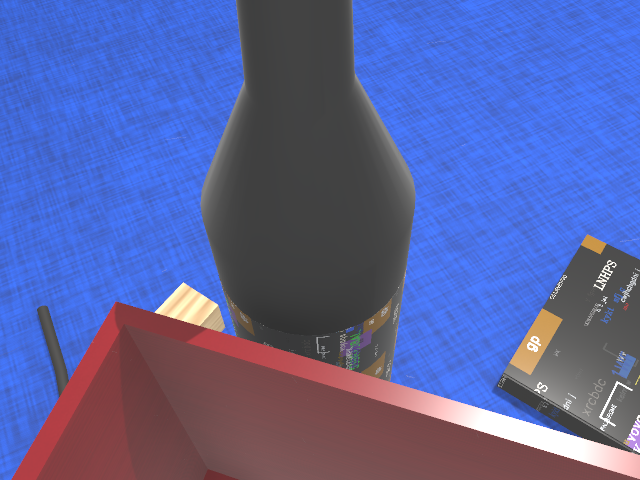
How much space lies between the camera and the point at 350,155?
0.625 ft

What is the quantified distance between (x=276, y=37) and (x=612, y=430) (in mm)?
293

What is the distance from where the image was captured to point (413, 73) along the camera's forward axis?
0.54 meters

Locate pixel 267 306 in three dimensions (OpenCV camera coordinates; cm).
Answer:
(-1.8, 2.3, 22.6)

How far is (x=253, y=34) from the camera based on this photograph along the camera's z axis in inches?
6.41

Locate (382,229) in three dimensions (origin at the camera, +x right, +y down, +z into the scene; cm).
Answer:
(2.0, -0.3, 20.9)

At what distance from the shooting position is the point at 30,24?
1.961 feet

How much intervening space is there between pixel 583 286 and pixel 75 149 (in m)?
0.38

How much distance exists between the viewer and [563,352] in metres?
0.37

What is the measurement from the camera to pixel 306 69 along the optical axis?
167 mm

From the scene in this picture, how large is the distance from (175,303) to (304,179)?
0.729ft

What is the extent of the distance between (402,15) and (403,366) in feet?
1.13

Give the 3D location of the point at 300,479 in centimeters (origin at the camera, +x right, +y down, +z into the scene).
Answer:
(-0.9, 11.4, 31.0)

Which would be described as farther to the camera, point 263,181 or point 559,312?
point 559,312

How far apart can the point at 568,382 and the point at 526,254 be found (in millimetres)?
100

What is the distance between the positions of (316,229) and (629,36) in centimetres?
48.5

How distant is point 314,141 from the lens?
7.23 inches

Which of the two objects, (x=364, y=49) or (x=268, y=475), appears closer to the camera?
(x=268, y=475)

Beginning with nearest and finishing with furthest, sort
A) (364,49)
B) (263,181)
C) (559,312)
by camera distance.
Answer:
(263,181) < (559,312) < (364,49)

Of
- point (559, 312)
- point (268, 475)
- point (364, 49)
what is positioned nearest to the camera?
point (268, 475)

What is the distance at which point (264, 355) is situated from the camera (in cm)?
21.2

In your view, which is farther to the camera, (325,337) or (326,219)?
(325,337)

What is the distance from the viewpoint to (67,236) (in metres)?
0.46
